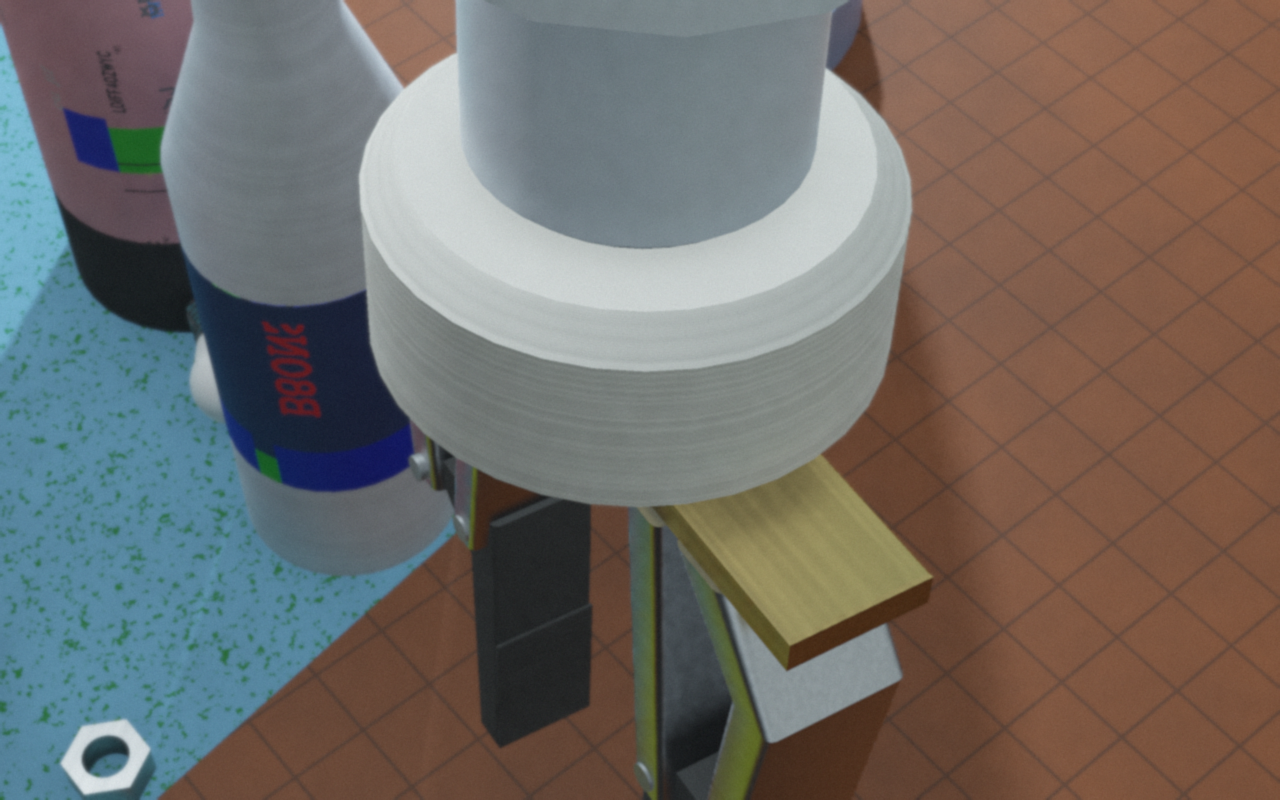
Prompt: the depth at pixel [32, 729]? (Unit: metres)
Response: 0.580m.

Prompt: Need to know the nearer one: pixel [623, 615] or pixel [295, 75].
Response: Pixel [295, 75].

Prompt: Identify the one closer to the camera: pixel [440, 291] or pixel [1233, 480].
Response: Pixel [440, 291].

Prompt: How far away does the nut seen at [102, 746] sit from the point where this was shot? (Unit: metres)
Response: 0.571m.

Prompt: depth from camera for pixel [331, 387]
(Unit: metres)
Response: 0.542m.

